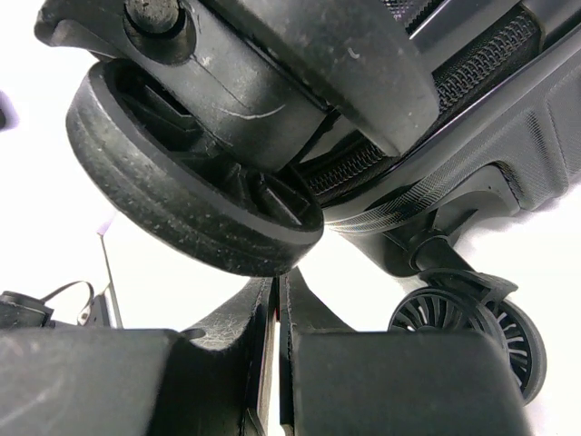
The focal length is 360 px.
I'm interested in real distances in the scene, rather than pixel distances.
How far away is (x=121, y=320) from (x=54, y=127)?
1.172 feet

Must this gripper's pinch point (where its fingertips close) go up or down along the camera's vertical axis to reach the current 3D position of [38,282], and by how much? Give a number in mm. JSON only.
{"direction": "down", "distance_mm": 90}

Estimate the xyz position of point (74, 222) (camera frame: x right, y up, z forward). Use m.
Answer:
(-0.408, 0.002, 0.648)

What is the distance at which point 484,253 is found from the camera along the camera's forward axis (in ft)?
0.636

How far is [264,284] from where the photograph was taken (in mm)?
110

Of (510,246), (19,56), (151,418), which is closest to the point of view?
(151,418)

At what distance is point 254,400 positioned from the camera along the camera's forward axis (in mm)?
62

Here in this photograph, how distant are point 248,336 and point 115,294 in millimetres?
492

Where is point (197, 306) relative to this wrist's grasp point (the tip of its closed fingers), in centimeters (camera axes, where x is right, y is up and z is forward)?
(-9.0, -6.2, 19.7)

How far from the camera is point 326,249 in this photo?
270 mm

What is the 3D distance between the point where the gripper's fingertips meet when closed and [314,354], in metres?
0.119

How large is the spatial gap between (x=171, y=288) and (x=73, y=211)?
0.373m

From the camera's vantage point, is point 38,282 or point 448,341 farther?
point 38,282

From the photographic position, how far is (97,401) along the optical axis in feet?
0.094

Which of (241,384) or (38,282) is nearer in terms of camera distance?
(241,384)

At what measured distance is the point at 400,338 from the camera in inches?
1.26

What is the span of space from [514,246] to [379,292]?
7.9cm

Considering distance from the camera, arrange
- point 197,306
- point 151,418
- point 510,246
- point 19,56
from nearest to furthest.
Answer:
1. point 151,418
2. point 510,246
3. point 197,306
4. point 19,56

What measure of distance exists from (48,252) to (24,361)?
753mm

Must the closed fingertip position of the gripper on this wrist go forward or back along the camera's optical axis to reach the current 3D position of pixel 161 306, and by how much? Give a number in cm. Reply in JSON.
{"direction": "forward", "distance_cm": 24.4}

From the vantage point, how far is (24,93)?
1.765 feet

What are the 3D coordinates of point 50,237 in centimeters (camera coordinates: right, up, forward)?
(-44.8, -2.4, 63.9)

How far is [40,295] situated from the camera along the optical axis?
66.9 cm

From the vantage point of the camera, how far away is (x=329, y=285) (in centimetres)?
25.0

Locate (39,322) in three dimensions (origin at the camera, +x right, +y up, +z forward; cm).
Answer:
(-27.8, -10.6, 37.9)

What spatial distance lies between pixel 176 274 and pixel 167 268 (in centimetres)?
3.0

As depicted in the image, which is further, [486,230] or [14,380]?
[486,230]
